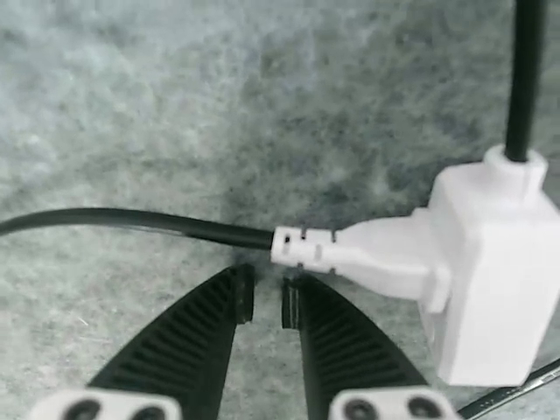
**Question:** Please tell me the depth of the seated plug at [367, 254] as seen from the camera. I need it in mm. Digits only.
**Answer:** 88

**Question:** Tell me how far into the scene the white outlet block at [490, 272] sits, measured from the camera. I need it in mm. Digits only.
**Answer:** 80

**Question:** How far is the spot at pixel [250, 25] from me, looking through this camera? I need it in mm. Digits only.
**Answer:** 79

